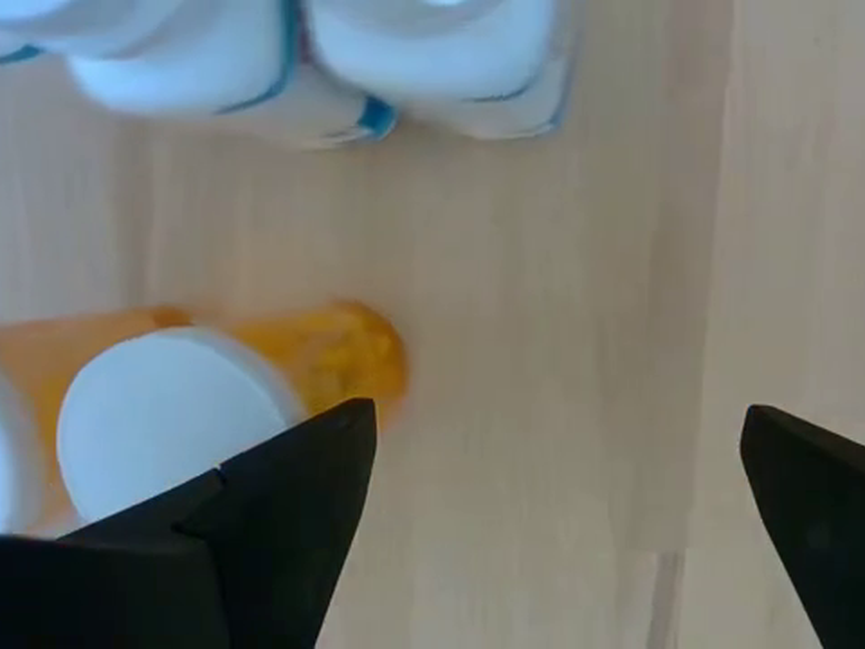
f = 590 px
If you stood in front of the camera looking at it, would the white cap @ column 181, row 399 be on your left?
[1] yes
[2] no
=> 2
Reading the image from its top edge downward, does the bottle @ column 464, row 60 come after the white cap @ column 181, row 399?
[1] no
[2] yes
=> 1
